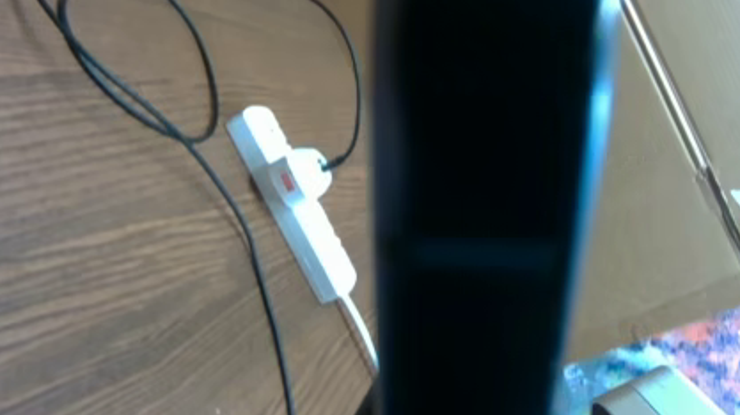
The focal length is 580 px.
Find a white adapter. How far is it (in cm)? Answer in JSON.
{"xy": [286, 169], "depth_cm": 53.8}
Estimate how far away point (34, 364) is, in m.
0.30
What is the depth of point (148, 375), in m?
0.35
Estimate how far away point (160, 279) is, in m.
0.40
